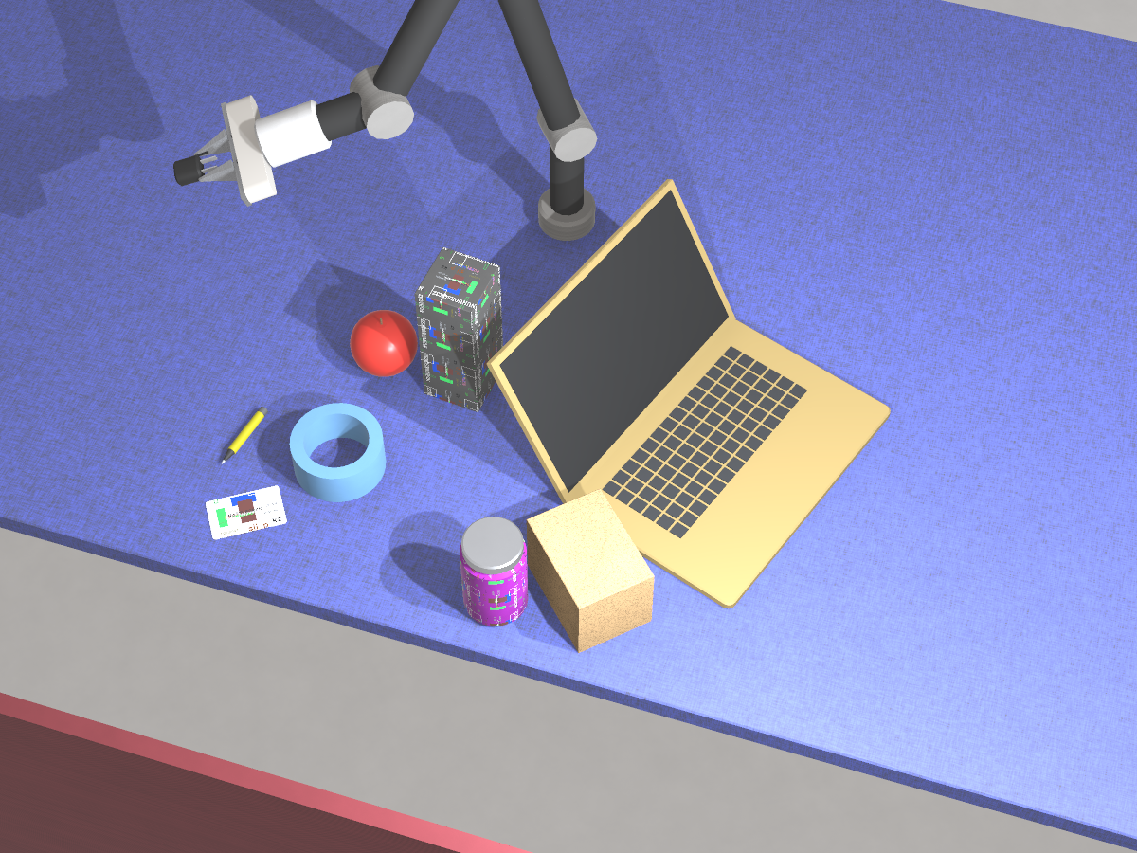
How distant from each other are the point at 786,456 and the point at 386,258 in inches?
22.75

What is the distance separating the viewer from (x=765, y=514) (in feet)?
7.572

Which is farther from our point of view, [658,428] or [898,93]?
[898,93]

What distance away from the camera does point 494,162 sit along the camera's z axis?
8.672 ft

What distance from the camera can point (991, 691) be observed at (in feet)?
7.180

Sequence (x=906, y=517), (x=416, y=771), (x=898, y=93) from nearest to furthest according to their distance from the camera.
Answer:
(x=906, y=517) → (x=898, y=93) → (x=416, y=771)

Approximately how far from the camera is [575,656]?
221.4cm

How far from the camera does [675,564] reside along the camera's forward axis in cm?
226.9

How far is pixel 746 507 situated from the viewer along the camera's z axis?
231.3 centimetres

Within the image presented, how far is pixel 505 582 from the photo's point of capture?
2.159 meters

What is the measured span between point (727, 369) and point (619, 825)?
851mm

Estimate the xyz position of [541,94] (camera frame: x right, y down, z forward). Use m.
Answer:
(-0.032, -0.389, 2.361)

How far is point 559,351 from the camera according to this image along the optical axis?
227.4 cm

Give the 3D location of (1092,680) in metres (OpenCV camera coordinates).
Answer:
(0.571, 0.276, 2.197)

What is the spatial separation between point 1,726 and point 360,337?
0.669 m

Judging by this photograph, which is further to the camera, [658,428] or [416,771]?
[416,771]

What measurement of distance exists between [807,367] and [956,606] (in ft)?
1.171
